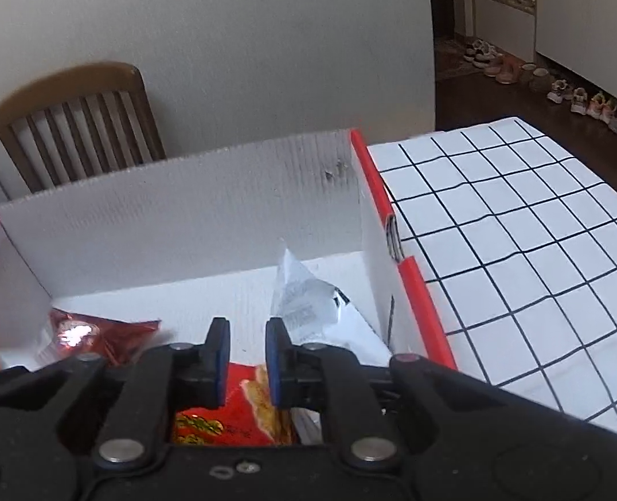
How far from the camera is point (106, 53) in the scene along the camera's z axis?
2.715ft

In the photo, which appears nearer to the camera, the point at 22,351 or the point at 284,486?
the point at 284,486

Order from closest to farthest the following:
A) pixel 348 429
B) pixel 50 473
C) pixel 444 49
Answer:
pixel 50 473 → pixel 348 429 → pixel 444 49

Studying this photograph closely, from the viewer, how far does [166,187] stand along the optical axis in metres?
0.264

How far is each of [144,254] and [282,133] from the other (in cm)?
86.2

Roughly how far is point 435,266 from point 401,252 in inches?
5.19

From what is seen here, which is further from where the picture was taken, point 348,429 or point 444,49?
point 444,49

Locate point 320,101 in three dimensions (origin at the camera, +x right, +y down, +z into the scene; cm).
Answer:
(3.7, -38.6, 107.0)

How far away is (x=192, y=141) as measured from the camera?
1.043 m

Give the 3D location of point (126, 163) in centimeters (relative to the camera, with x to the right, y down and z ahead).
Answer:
(-44.5, -21.5, 96.8)

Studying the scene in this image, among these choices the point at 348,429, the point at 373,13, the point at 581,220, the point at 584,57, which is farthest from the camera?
the point at 584,57

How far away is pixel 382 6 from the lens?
0.932 m

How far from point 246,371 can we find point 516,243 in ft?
0.751

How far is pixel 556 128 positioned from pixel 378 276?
1.969 metres

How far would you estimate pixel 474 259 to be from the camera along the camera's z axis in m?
0.304

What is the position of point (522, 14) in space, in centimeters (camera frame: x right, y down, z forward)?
(126.0, -128.6, 192.7)

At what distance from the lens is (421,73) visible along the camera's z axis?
3.570 feet

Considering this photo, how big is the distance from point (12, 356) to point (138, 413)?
0.267 m

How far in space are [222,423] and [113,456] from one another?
0.135m

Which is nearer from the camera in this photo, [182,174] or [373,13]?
[182,174]

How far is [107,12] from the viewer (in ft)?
2.512

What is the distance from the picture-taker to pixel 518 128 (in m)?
0.421

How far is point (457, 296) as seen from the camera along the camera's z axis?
284 mm
